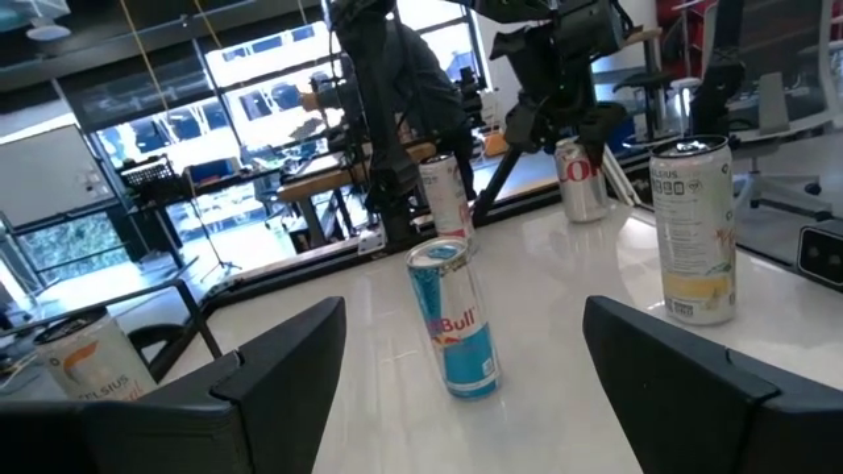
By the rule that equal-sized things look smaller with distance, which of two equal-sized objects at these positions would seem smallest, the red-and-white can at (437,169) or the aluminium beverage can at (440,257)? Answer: the red-and-white can
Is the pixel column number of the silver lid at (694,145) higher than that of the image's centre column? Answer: yes
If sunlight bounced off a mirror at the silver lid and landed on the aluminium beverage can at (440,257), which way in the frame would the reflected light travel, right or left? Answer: left
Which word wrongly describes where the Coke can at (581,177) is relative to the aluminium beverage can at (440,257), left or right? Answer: left
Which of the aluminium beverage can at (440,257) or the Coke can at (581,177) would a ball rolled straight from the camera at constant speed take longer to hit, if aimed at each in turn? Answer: the Coke can
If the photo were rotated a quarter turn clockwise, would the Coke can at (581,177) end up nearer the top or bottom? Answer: bottom
